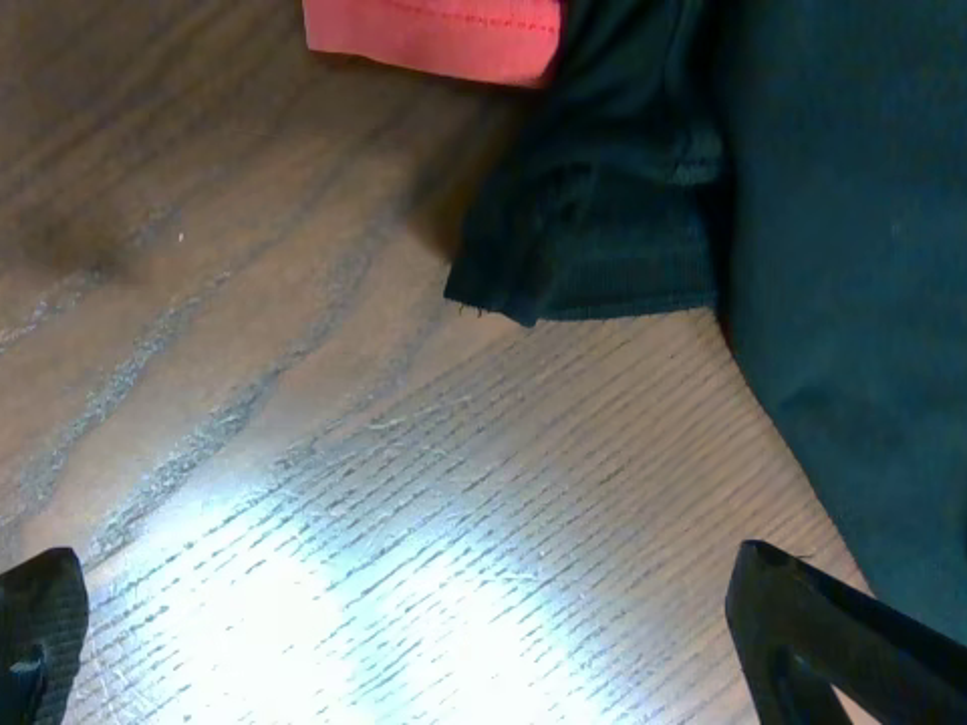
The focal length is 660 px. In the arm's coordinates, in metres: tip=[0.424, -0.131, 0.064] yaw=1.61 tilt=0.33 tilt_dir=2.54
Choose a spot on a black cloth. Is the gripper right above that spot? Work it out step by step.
Black cloth: pixel (879, 93)
Spot straight below the gripper: (343, 446)
Error right in the image: about 0.116 m
Error up in the image: about 0.086 m
Image right, in the arm's axes = (cos(yaw), sin(yaw)) = (cos(1.61), sin(1.61)) = (-0.039, 0.999)
Image up, in the arm's axes = (-sin(yaw), cos(yaw)) = (-0.999, -0.039)
Move = error right * image right + error up * image up = 0.116 * (-0.039, 0.999) + 0.086 * (-0.999, -0.039) = (-0.090, 0.113) m
Target = tip + move = (0.424, -0.131) + (-0.090, 0.113) = (0.334, -0.018) m
Distance to move = sqrt((-0.090)^2 + 0.113^2) = 0.144 m
Lined up (within 0.02 m)? 0.144 >= 0.02, so no
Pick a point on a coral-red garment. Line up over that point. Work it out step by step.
Coral-red garment: pixel (468, 39)
Spot straight below the gripper: (343, 446)
Error right in the image: about 0.027 m
Error up in the image: about 0.095 m
Image right, in the arm's axes = (cos(yaw), sin(yaw)) = (cos(1.61), sin(1.61)) = (-0.039, 0.999)
Image up, in the arm's axes = (-sin(yaw), cos(yaw)) = (-0.999, -0.039)
Move = error right * image right + error up * image up = 0.027 * (-0.039, 0.999) + 0.095 * (-0.999, -0.039) = (-0.096, 0.023) m
Target = tip + move = (0.424, -0.131) + (-0.096, 0.023) = (0.328, -0.108) m
Distance to move = sqrt((-0.096)^2 + 0.023^2) = 0.099 m
Already lined up (within 0.02 m)? 0.099 >= 0.02, so no
